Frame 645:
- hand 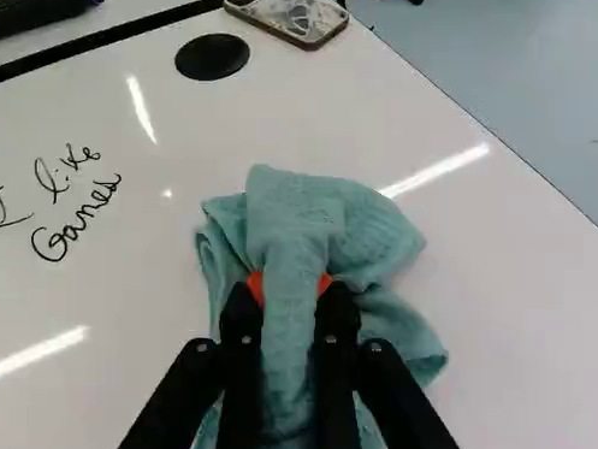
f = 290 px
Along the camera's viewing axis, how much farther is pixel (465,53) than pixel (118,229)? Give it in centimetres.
Something like 136.6 cm.
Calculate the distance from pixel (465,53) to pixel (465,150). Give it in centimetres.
Close to 175.6 cm.
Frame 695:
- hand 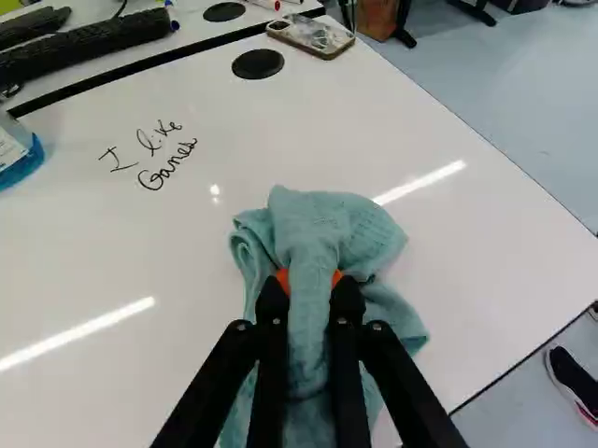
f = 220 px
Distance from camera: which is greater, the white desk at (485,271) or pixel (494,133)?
My answer is pixel (494,133).
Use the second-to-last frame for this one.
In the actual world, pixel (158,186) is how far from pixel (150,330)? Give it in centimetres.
It's about 12.5 cm.
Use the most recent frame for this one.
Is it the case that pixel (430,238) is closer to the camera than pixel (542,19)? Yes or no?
yes
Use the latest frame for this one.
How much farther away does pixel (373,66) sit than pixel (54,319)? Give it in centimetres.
Roughly 16.0 cm farther from the camera.
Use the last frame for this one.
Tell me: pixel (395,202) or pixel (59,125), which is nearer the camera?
pixel (395,202)
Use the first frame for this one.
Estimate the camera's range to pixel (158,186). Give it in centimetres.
Approximately 25.2 cm.
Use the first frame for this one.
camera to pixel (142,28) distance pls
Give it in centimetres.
Pixel (142,28) sits about 37.9 cm away.
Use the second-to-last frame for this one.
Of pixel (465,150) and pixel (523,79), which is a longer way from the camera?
Pixel (523,79) is deeper.
